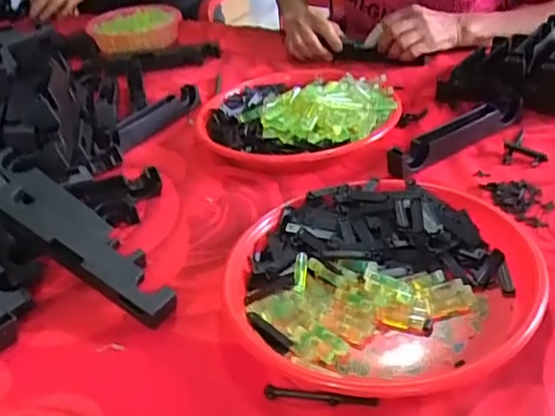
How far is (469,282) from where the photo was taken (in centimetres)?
48.4

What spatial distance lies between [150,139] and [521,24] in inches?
23.45

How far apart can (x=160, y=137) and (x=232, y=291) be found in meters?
0.339

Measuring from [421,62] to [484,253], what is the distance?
0.480 m

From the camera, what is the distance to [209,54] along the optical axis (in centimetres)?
96.3

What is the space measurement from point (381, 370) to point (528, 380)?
0.101m

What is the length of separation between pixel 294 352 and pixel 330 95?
35.1cm

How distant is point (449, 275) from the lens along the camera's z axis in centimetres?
48.9

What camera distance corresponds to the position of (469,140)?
68.4 cm

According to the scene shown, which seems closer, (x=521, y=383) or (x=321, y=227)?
(x=521, y=383)

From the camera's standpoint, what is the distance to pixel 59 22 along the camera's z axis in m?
1.221

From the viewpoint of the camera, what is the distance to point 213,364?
45.4cm

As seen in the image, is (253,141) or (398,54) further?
(398,54)

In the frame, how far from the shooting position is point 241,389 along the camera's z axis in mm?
434

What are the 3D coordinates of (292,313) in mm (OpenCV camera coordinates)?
(12, 84, 474)

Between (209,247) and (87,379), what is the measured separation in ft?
0.550

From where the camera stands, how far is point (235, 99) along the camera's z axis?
0.775 meters

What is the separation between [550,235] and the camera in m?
0.530

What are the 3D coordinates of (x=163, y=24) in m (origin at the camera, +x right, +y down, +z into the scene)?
(-0.193, -0.313, 1.028)

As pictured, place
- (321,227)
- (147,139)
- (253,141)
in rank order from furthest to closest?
(147,139)
(253,141)
(321,227)

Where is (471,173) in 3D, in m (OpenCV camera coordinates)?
(0.207, -0.037, 0.630)

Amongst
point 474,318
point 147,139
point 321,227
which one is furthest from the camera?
point 147,139

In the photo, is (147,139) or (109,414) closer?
(109,414)
